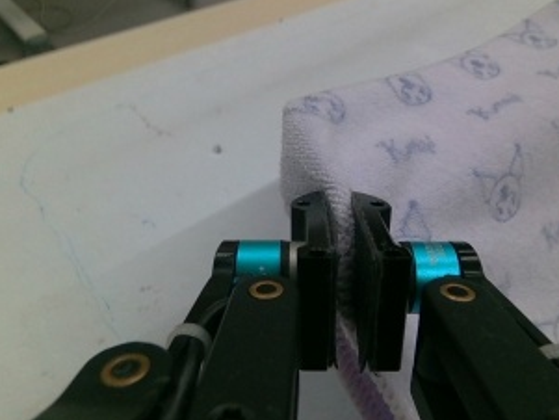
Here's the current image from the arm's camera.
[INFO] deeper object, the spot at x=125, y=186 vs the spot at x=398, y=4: the spot at x=398, y=4
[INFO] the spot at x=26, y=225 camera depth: 0.193 m
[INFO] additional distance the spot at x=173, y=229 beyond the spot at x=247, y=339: 0.137 m
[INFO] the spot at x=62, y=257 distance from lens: 0.185 m
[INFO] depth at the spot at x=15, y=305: 0.170 m
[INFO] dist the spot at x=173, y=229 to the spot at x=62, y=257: 0.050 m
